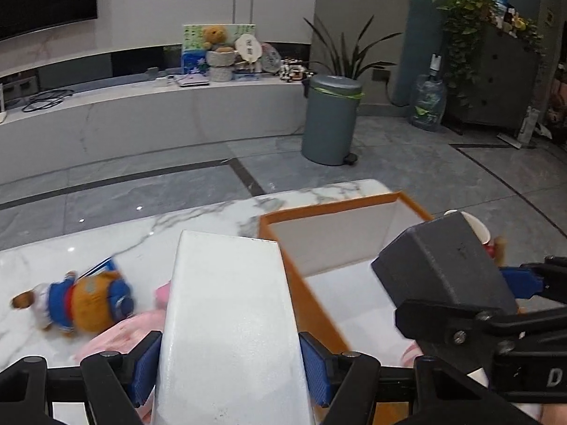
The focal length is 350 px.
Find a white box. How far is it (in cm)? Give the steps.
Pixel: (233, 331)
Edges: (162, 339), (298, 334)
Size in pixels = √((298 − 162)² + (339 − 334)²) = 136 px
Physical size ≈ 5.3 cm
Depth = focal length × physical size / size in pixels = 350 × 5.3 / 136 = 13.6 cm
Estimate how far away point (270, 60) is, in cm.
168.4
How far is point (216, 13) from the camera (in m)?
1.493
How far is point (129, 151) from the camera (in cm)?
159.4
